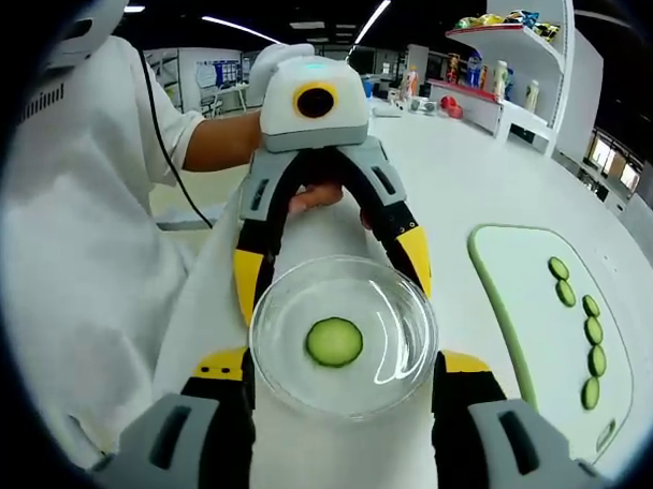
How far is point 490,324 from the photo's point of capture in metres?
0.13

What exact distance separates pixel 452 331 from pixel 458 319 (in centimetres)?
1.2

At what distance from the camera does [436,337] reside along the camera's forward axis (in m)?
0.12

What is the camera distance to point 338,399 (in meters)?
0.10

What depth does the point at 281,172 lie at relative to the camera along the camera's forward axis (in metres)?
0.16

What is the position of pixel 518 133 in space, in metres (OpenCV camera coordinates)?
(1.172, -0.706, 0.898)

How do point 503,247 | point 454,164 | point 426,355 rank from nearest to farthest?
1. point 426,355
2. point 503,247
3. point 454,164

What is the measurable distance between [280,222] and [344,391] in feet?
0.40

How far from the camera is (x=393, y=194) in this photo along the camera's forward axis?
0.494 ft

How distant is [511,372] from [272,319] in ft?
0.56

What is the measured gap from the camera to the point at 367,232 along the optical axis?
0.20 meters

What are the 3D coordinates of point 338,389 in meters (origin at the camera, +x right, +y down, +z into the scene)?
(0.005, 0.080, 0.106)

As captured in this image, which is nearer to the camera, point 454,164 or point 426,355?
point 426,355

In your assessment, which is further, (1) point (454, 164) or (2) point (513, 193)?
(1) point (454, 164)

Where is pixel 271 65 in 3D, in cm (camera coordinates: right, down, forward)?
(-4.3, -12.6, 12.0)

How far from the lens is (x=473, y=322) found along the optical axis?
130 millimetres

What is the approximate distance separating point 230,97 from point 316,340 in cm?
692.3

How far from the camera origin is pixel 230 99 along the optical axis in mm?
4970

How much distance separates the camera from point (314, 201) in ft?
0.63

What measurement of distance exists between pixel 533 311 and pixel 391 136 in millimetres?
433

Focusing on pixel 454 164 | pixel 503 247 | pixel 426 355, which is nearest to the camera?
pixel 426 355

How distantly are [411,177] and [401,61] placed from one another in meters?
7.00

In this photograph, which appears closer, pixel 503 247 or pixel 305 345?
pixel 305 345
